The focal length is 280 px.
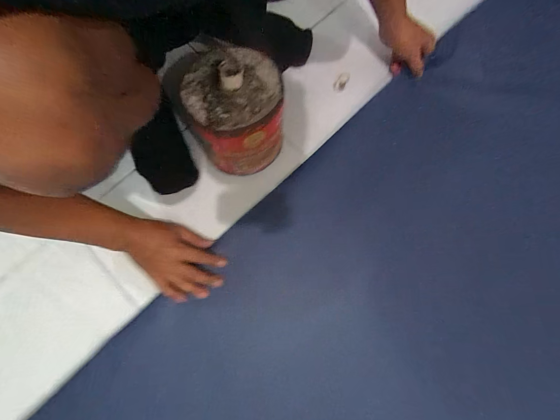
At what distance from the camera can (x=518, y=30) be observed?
0.78m

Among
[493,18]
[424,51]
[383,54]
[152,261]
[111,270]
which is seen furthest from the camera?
[493,18]

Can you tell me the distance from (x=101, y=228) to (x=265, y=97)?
297 millimetres

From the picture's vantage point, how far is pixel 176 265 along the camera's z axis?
0.45 meters

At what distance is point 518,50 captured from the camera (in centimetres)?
77.9

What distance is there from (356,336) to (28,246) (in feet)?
2.00

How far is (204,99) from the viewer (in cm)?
39.1

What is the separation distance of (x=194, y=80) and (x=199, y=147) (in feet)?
0.49

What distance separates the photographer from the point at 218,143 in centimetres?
40.8

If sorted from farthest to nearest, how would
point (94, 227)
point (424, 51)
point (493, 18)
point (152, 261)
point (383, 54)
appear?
1. point (493, 18)
2. point (383, 54)
3. point (424, 51)
4. point (152, 261)
5. point (94, 227)

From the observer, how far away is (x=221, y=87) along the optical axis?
389mm

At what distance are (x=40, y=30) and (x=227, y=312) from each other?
53.9cm

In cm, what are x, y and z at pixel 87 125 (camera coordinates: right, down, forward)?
(-13.3, -5.8, 19.3)

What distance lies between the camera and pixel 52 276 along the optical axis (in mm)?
491

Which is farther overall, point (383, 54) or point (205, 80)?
point (383, 54)

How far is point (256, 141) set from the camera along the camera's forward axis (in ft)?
1.39

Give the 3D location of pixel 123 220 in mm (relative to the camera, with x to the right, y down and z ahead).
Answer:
(-232, 16, 415)

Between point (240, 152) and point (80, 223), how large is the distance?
24.1cm

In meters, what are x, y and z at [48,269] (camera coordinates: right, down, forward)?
(-0.403, 0.104, 0.488)

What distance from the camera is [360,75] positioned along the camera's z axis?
582mm

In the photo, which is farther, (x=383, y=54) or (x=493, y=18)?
(x=493, y=18)

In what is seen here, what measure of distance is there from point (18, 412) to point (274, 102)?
61.5 centimetres

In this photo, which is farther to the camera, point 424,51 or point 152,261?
point 424,51
